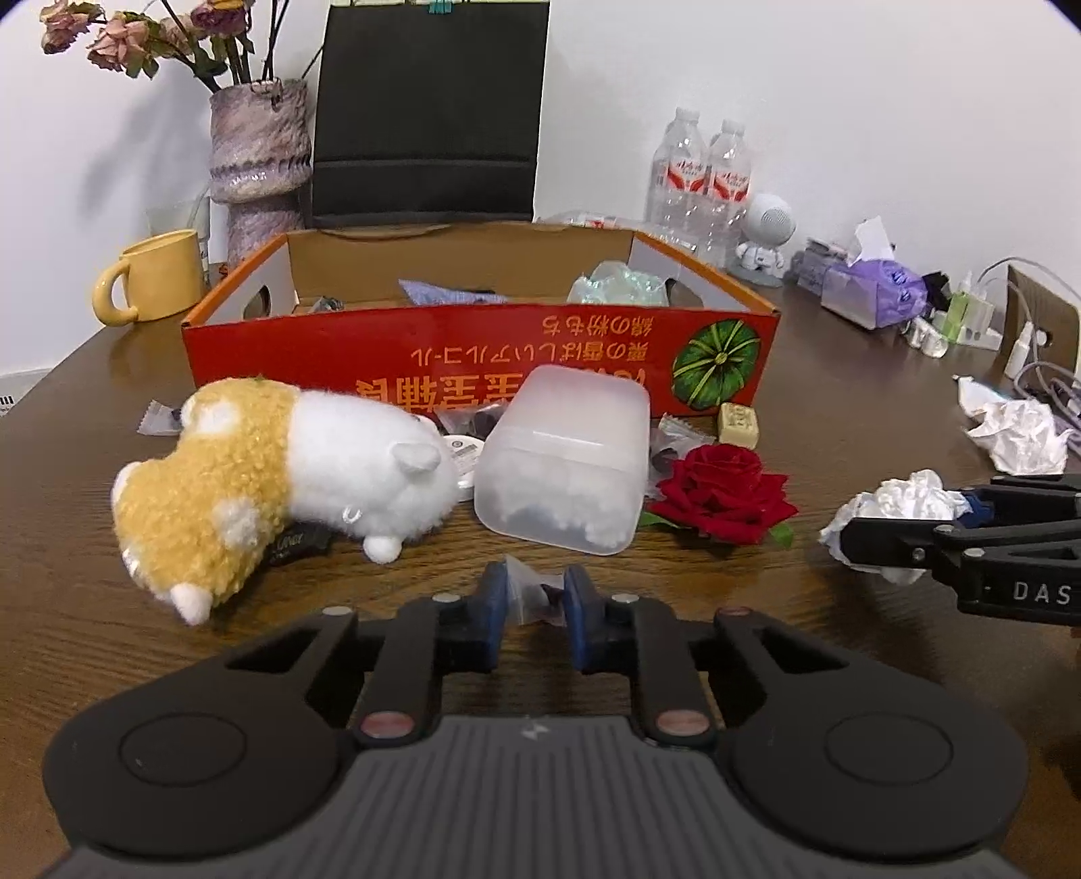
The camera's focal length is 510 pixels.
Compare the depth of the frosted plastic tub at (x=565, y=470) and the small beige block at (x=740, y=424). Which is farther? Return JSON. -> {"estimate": "small beige block"}
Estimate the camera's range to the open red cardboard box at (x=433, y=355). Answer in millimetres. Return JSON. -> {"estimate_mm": 239}
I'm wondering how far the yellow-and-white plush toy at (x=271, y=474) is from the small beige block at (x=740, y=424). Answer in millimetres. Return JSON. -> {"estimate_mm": 242}
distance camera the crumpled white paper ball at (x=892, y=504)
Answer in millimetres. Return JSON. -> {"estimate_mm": 170}
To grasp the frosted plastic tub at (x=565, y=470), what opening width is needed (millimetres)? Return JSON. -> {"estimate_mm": 64}
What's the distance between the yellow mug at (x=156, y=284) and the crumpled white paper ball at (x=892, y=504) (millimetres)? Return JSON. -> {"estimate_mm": 600}
